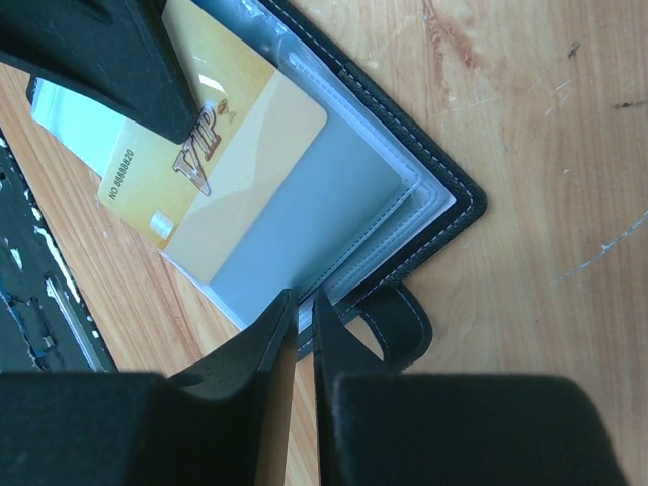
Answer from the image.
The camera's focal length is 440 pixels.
| farther from camera (the surface at (446,229) vs the surface at (362,423)) | the surface at (446,229) |
| farther from camera (the surface at (260,395) vs the surface at (455,297)) | the surface at (455,297) |
| farther from camera (the surface at (33,172) vs the surface at (159,234)) | the surface at (33,172) |
| the surface at (455,297) ↔ the surface at (446,229) distance | 0.026 metres |
| range to the surface at (463,225) | 0.127 metres |
| distance from the surface at (463,225) to the surface at (362,423) | 0.101 metres |
